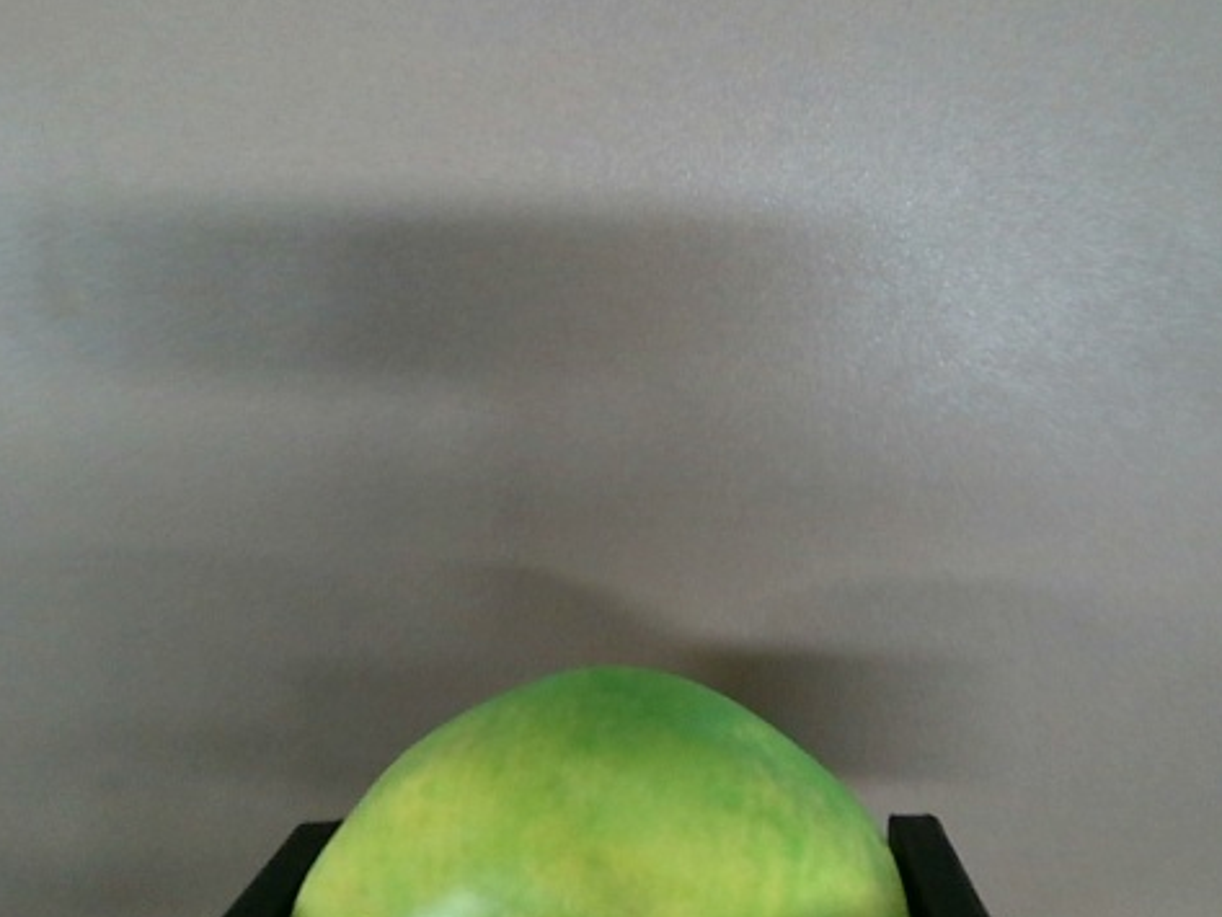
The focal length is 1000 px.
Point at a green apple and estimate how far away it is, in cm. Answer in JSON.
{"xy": [603, 889], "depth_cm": 10.8}
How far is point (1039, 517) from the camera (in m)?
0.195
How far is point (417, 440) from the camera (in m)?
0.196
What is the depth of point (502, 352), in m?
0.193
